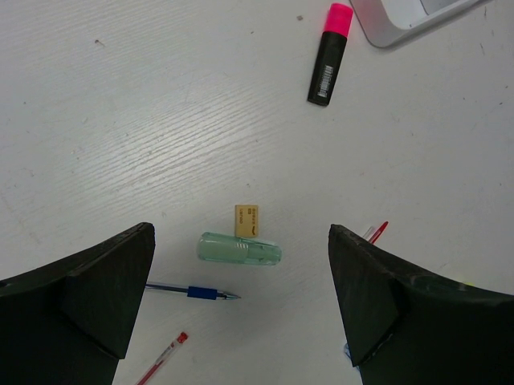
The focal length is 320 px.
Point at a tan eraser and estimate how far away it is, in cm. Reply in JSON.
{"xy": [246, 220], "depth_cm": 31.6}
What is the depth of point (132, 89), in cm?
30.6
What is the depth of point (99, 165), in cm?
30.3
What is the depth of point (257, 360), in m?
0.332
